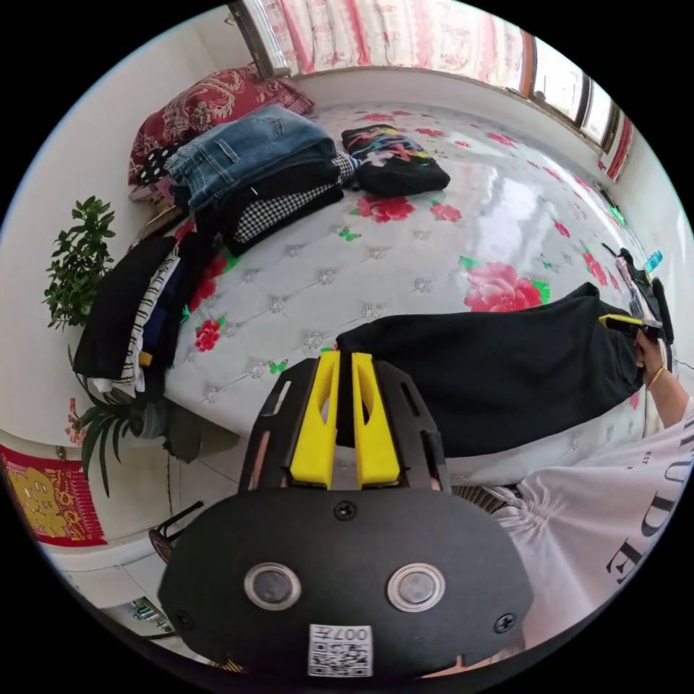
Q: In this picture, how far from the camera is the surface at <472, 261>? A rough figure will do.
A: around 39cm
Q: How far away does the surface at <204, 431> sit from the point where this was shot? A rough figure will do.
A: around 89cm
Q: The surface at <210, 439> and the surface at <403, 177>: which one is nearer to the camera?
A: the surface at <403, 177>
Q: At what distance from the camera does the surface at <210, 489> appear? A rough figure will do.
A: around 112cm
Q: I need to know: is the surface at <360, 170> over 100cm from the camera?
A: no
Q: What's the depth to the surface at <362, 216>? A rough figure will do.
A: around 46cm
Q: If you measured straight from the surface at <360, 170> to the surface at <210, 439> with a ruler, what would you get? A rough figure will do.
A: around 139cm
